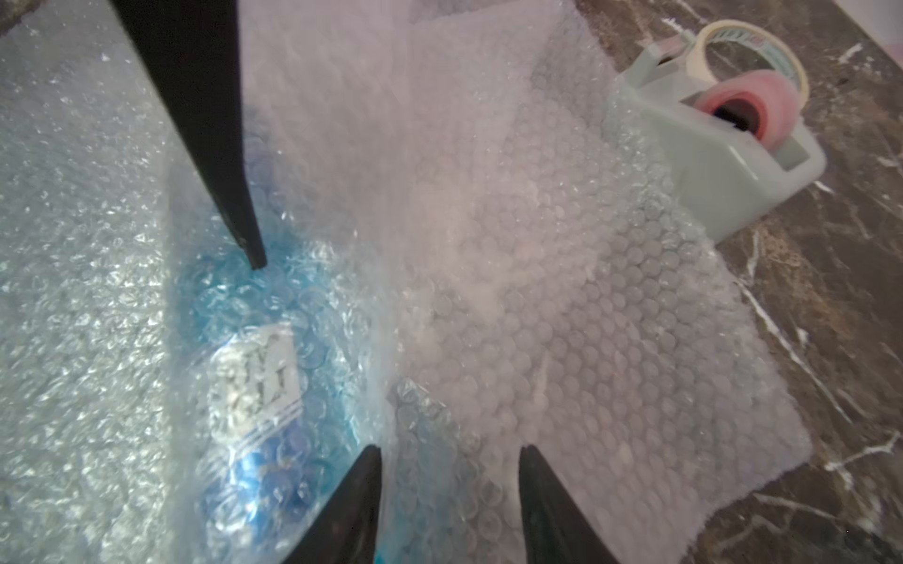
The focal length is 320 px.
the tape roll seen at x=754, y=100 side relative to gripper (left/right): right
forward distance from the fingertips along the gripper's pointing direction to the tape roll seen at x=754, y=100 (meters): 0.12
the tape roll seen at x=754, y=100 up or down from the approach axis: up
